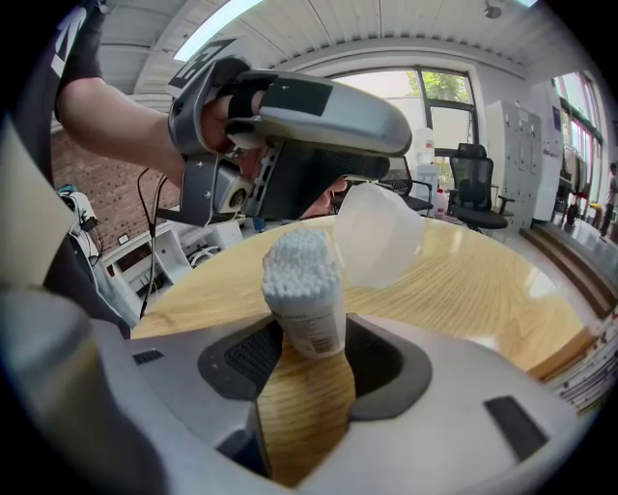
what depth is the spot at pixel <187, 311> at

0.15 m

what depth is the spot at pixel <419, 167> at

1.52 m

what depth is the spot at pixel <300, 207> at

0.14 m

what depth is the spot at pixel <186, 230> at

1.80 m

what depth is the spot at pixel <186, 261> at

1.57 m

